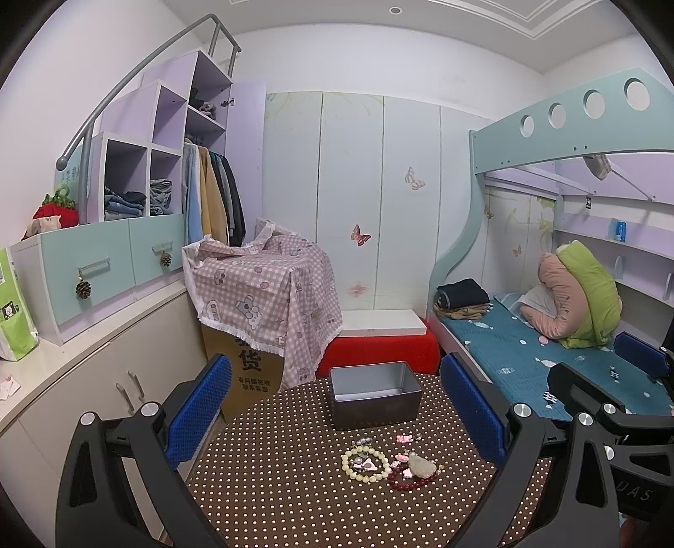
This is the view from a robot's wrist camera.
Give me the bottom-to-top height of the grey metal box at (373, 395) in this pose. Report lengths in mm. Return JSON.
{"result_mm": 69}
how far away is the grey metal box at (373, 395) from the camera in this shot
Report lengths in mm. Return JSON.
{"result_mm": 462}
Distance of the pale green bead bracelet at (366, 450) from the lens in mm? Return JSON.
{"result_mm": 326}
